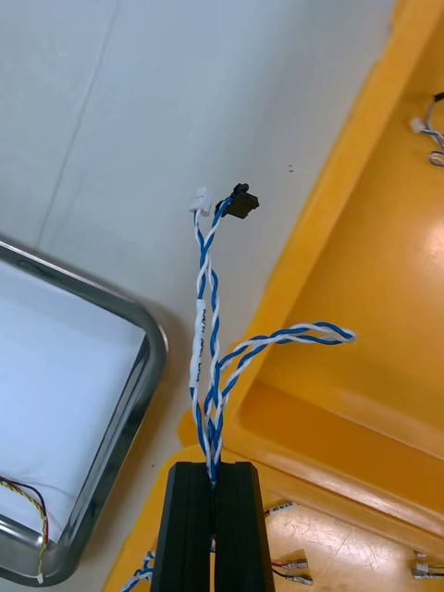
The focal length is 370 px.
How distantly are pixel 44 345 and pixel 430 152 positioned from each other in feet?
0.98

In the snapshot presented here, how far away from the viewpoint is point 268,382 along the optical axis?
273mm

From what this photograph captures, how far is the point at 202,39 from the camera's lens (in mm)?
225

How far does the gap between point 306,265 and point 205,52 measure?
153 mm

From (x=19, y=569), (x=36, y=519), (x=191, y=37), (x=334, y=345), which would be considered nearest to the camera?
(x=191, y=37)

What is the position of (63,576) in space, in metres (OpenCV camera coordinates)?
(-0.118, 0.221, 0.284)

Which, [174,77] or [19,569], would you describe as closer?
[174,77]

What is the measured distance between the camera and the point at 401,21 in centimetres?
15.9

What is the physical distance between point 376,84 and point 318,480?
213 millimetres

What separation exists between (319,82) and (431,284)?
0.15 meters

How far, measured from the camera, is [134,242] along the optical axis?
25.5cm

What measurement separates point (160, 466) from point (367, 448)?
160mm

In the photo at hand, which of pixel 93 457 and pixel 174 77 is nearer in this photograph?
pixel 174 77

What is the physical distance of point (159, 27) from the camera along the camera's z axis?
0.22 m

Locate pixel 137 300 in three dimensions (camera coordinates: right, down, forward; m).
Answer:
(-0.055, 0.003, 0.264)

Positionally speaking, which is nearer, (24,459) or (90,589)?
(24,459)

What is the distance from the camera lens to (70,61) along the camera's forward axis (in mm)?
231

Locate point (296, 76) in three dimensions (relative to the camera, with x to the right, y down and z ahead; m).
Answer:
(0.052, -0.138, 0.227)

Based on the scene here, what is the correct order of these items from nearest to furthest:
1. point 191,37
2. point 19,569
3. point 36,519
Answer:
point 191,37, point 19,569, point 36,519

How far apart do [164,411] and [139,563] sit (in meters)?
0.10

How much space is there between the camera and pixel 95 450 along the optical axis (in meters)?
0.29

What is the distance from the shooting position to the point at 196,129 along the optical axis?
0.778ft

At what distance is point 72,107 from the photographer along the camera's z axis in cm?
23.7
